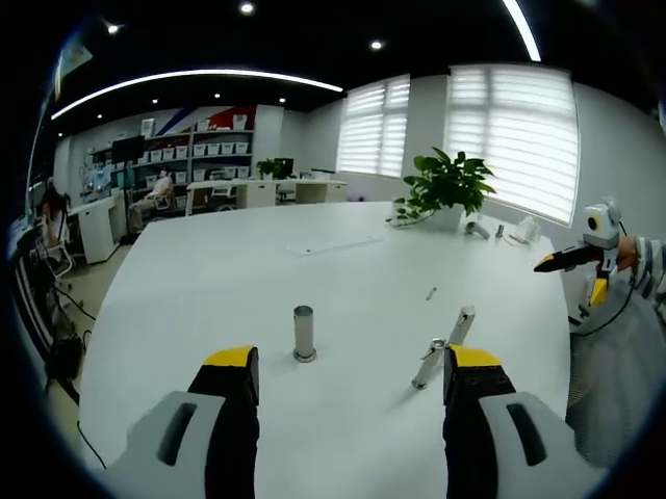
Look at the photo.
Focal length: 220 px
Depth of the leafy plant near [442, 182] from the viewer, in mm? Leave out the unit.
810
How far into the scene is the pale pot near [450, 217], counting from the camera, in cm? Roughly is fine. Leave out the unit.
86
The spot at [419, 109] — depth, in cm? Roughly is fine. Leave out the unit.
252
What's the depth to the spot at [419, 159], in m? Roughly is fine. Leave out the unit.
0.89
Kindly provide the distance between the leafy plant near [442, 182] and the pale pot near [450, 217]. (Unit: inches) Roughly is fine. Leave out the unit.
6
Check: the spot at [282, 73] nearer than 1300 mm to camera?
No
